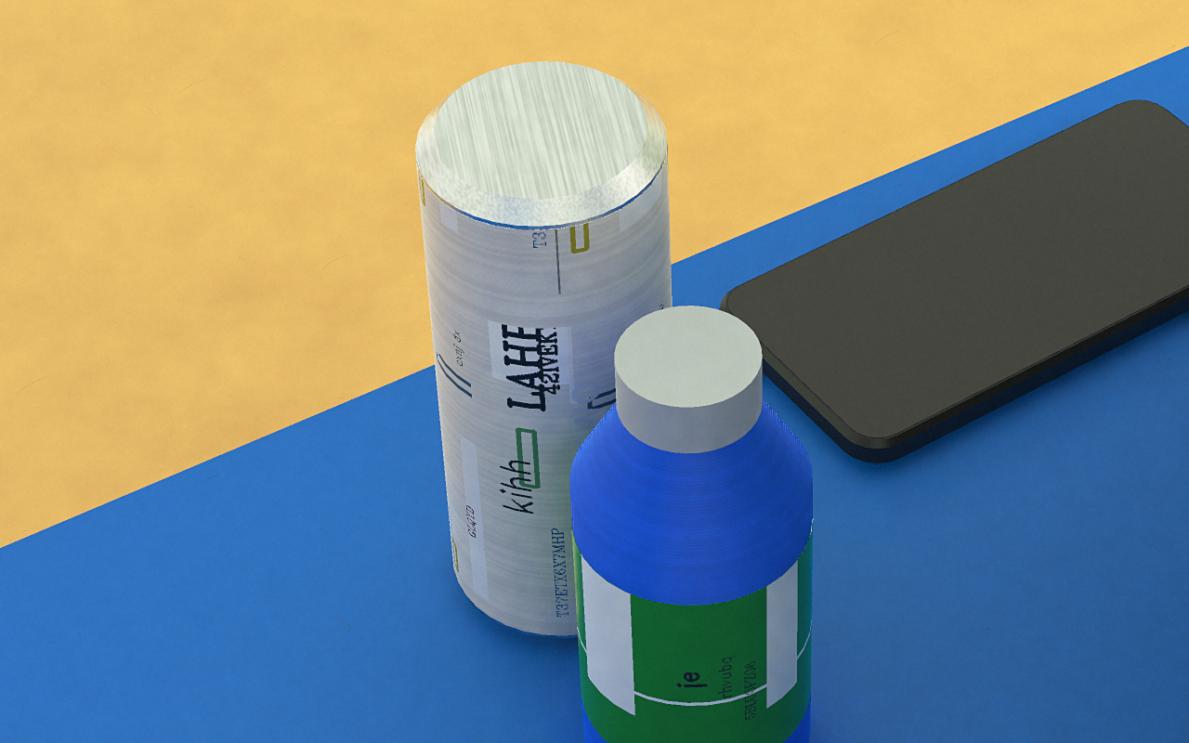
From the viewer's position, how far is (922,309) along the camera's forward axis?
875 mm

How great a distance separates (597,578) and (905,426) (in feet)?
0.455

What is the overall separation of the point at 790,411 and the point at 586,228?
0.155 metres

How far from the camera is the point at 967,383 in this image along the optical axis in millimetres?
856

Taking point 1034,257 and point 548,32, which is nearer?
point 1034,257

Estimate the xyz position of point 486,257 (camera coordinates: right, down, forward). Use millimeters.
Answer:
(-22, -24, 728)

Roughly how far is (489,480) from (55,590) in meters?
0.119

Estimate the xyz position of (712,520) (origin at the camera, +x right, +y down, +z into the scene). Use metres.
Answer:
(0.024, 0.030, 0.714)

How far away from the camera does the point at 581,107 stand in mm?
740

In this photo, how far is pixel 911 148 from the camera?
1.901 meters

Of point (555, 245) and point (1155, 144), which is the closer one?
point (555, 245)

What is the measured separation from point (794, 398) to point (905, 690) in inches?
3.75

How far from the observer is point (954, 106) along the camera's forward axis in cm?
192.5

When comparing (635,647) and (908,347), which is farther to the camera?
(908,347)

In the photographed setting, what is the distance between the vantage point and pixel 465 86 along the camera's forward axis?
746 mm

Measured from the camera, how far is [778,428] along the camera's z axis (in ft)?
2.381

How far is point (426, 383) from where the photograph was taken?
87.4 cm
